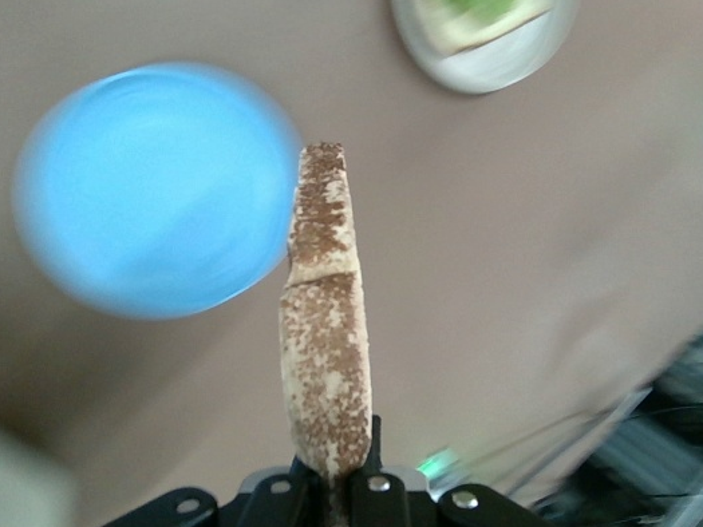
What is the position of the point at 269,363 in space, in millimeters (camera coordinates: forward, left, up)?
(527, 81, -100)

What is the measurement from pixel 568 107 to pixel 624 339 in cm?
38.7

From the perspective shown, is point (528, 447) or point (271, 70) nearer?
point (271, 70)

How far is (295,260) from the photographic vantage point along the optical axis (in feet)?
0.446

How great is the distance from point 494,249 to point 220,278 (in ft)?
1.047

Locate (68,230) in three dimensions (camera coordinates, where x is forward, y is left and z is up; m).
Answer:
(0.401, 0.214, 0.025)

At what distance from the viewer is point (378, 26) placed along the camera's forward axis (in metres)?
0.466

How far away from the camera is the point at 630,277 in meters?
0.731

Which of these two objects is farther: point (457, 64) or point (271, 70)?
point (457, 64)

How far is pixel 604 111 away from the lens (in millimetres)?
613

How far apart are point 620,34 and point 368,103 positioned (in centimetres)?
34.0

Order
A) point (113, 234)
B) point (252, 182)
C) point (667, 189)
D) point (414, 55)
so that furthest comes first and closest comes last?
point (667, 189)
point (414, 55)
point (252, 182)
point (113, 234)

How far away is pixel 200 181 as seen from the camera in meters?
0.436

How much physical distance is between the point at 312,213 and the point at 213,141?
1.023 ft

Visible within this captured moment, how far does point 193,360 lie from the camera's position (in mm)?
491

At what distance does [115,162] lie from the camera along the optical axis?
404 millimetres

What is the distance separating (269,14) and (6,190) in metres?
0.243

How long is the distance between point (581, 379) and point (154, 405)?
1.929 ft

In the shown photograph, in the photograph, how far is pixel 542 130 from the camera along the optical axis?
0.582m

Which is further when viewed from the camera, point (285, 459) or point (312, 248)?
point (285, 459)

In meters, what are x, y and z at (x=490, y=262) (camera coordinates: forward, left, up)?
(0.610, -0.166, 0.001)

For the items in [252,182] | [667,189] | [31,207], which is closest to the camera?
[31,207]

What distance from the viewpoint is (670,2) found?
0.604m
